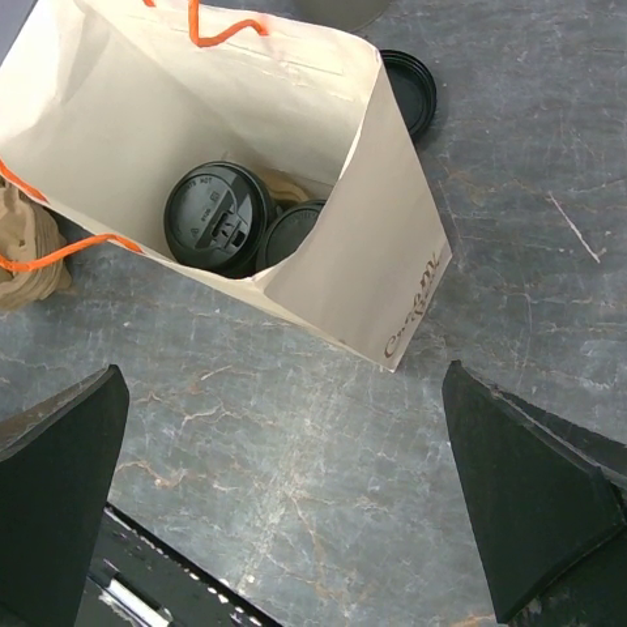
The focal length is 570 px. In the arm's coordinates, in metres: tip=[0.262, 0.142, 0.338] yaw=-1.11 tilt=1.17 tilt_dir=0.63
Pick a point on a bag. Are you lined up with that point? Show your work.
Bag: at (132, 118)
Where the gripper would land if lowered vertically: (439, 435)
Error right in the image ~ -0.174 m
Error up in the image ~ 0.211 m
Image right, in the arm's axes = (cos(yaw), sin(yaw)) = (cos(-1.11), sin(-1.11)) = (0.445, -0.896)
Image up, in the arm's axes = (-sin(yaw), cos(yaw)) = (0.896, 0.445)
Move = error right * image right + error up * image up = -0.174 * (0.445, -0.896) + 0.211 * (0.896, 0.445) = (0.112, 0.250) m
New position = tip + move = (0.262, 0.142) + (0.112, 0.250) = (0.374, 0.392) m
Distance to move = sqrt(0.112**2 + 0.250**2) = 0.274 m
Lined up (within 0.02 m)? 0.274 >= 0.02, so no
